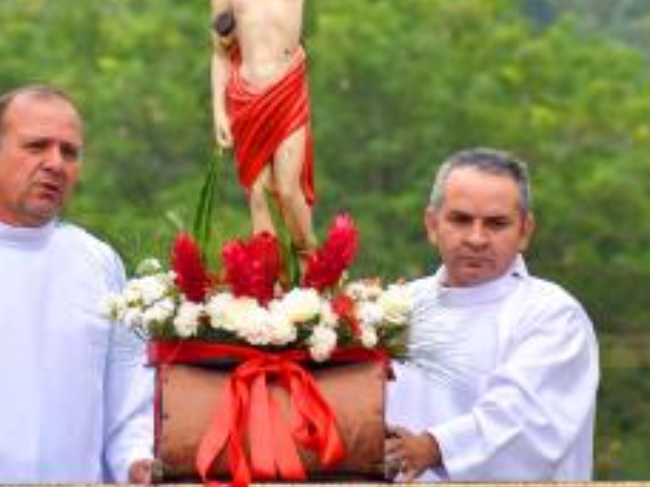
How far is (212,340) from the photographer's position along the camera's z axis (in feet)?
36.2

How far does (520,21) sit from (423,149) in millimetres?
7964

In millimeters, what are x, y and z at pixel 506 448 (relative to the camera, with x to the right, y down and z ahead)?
(450, 510, 11474)

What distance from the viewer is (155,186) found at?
50451 mm

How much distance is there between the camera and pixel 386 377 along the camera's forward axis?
11.1 meters

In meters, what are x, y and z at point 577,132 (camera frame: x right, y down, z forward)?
(3.08, -1.36, 56.37)

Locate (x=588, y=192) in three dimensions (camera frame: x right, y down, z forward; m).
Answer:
(2.98, -0.58, 52.15)

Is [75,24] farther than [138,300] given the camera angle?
Yes

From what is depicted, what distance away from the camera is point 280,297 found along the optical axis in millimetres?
11085

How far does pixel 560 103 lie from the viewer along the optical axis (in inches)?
2219

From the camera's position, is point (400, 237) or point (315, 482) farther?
point (400, 237)

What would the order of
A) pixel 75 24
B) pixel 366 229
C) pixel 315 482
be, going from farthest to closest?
pixel 75 24 > pixel 366 229 > pixel 315 482

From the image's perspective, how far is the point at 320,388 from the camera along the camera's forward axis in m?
11.0

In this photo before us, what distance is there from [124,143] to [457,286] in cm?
3900

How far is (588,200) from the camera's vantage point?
52491 mm

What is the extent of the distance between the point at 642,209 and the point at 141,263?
42.2 metres

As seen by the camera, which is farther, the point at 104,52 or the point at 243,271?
the point at 104,52

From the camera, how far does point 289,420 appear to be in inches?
427

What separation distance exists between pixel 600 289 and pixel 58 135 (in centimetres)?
4190

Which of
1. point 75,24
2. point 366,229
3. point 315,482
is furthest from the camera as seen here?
point 75,24

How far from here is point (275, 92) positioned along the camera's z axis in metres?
12.3

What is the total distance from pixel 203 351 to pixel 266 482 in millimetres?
473

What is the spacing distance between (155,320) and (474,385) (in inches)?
46.2
